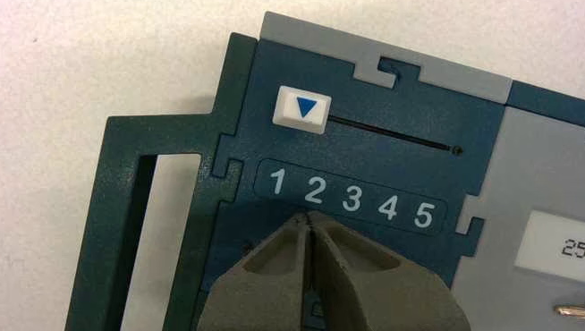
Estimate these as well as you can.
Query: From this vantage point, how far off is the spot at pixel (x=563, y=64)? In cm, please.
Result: The camera is 24.4 cm from the spot at pixel (x=563, y=64).
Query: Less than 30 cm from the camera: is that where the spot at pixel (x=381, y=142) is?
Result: yes
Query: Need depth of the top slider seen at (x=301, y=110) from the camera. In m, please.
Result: The top slider seen at (x=301, y=110) sits about 0.132 m away.
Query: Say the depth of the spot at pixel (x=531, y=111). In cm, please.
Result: Its depth is about 15.5 cm.
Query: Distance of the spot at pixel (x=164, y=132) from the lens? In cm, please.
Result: About 14.3 cm from the camera.
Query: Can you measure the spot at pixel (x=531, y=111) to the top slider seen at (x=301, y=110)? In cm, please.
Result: I'd say 9.5 cm.
